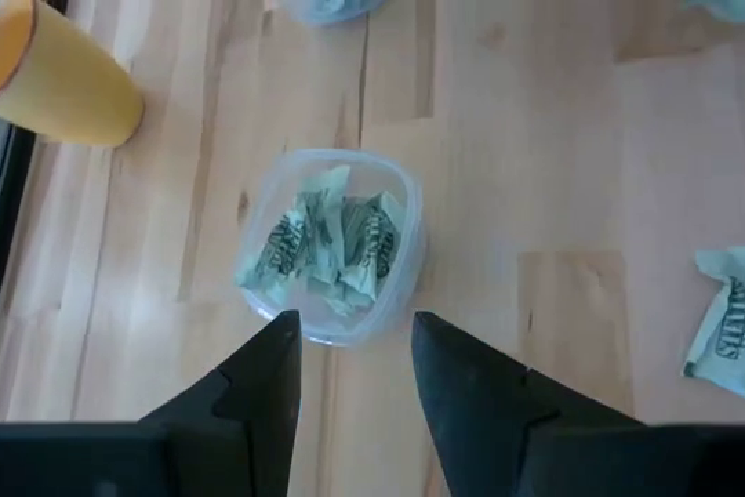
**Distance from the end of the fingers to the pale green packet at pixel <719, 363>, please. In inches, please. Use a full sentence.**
Distance from the claw tips to the pale green packet at pixel <719, 363> is estimated at 6.2in.

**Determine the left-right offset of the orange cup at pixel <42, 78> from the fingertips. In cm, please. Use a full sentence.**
Lining my fingers up with the orange cup at pixel <42, 78> takes a sideways move of 19.4cm to the left.

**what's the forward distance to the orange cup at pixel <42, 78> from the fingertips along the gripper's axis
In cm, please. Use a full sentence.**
The forward distance from the fingertips along the gripper's pointing direction to the orange cup at pixel <42, 78> is 21.9cm.

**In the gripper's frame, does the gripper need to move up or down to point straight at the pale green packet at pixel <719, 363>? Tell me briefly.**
Go down.

